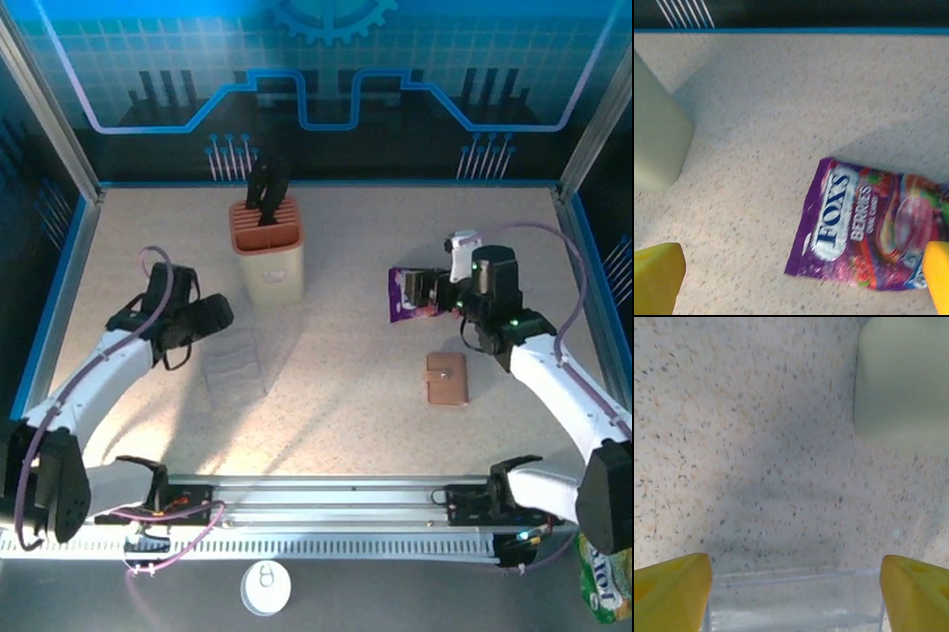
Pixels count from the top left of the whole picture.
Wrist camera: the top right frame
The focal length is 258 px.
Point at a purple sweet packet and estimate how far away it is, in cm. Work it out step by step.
Location: (883, 229)
Opposite edges: (872, 289), (894, 173)
Size in pixels = √((894 − 872)² + (289 − 173)²) = 118 px
Physical size ≈ 10.9 cm
Depth = focal length × physical size / size in pixels = 258 × 10.9 / 118 = 23.8 cm
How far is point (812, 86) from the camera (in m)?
0.39
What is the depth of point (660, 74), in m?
0.48
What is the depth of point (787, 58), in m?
0.43
